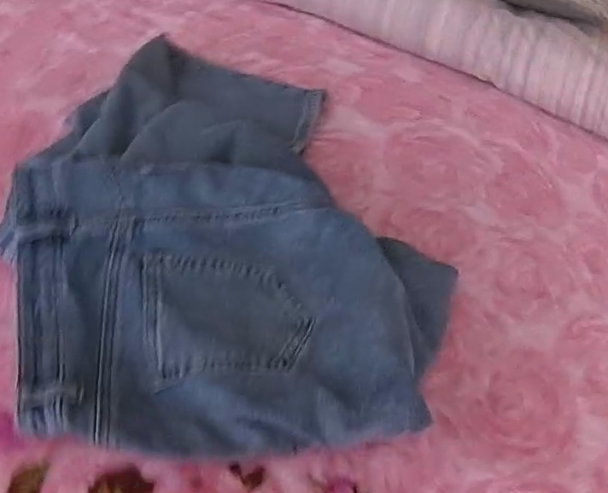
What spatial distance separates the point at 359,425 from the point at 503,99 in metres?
0.62

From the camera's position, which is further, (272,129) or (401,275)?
(272,129)

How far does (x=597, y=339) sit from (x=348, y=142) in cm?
36.3

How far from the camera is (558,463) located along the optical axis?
50.4 centimetres

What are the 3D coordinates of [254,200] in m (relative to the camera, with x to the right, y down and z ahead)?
(-0.044, -0.041, 0.576)

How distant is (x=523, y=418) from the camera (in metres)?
0.53

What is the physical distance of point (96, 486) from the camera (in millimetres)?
425

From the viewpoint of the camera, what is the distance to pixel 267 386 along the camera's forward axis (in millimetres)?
486

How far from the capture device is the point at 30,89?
2.525 ft

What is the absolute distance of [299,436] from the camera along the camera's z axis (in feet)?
1.51

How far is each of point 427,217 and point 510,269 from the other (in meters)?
0.11

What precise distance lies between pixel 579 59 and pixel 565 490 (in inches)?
24.69

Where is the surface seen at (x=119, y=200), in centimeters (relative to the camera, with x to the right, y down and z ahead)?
(-15.6, -4.3, 53.7)

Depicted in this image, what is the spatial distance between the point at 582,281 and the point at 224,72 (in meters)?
0.50

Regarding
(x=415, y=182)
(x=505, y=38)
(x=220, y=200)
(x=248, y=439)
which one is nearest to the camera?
(x=248, y=439)

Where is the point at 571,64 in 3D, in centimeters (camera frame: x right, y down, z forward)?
(38.6, -27.7, 85.2)

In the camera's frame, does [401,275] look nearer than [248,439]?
No

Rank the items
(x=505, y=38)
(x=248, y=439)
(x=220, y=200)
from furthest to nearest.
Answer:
(x=505, y=38) → (x=220, y=200) → (x=248, y=439)

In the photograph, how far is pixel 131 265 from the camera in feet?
1.72

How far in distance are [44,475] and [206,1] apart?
2.679 feet

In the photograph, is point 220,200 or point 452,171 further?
point 452,171

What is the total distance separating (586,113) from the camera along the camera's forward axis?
86.8 cm

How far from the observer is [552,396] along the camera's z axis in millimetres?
556
